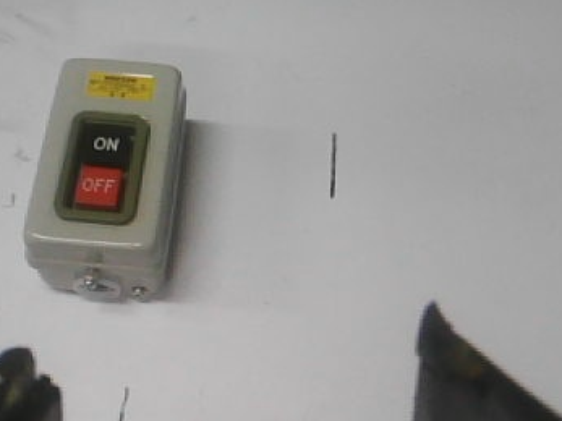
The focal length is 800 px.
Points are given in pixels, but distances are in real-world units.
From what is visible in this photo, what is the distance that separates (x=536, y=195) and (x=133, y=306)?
0.20 m

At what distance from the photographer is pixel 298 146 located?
0.40m

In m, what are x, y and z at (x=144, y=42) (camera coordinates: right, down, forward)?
(-0.073, -0.091, 0.424)

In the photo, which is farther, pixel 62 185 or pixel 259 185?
pixel 259 185

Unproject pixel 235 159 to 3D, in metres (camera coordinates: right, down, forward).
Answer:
(-0.022, -0.025, 0.393)

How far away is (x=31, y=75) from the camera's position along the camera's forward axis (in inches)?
16.07

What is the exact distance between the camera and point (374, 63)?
1.406 feet

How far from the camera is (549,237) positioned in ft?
1.27

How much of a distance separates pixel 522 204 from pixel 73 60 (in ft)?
0.73

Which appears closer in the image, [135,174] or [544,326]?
[135,174]

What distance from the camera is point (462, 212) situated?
38.9cm

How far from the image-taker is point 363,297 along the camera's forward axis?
363mm

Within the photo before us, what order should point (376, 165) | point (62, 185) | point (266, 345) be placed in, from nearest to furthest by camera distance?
point (62, 185), point (266, 345), point (376, 165)

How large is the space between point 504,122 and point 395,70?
0.06 metres

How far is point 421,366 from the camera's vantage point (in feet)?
0.36

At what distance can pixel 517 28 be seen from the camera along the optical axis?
447 millimetres

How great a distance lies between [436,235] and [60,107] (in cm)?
18.2

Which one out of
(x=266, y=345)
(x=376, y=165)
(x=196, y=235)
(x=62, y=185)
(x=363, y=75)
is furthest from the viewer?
(x=363, y=75)

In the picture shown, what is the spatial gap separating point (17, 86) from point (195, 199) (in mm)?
115

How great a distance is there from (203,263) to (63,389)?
0.08 metres

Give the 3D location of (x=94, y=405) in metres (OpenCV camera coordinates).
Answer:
(-0.077, 0.081, 0.330)

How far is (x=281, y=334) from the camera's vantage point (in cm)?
35.1

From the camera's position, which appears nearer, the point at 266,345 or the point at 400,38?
the point at 266,345
